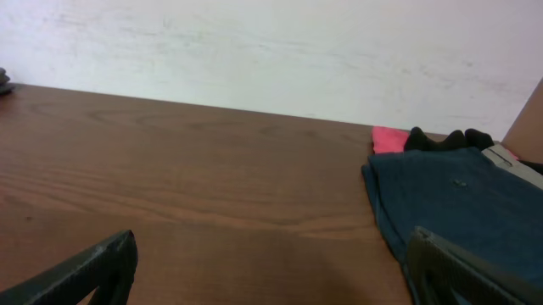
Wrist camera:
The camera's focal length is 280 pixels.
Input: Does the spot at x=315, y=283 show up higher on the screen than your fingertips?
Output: no
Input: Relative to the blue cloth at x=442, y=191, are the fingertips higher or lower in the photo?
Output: lower
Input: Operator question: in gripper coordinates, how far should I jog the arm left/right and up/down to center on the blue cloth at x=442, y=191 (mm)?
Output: 223 millimeters to the right / 122 millimeters down
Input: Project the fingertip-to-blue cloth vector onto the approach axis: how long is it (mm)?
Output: roughly 230 millimeters
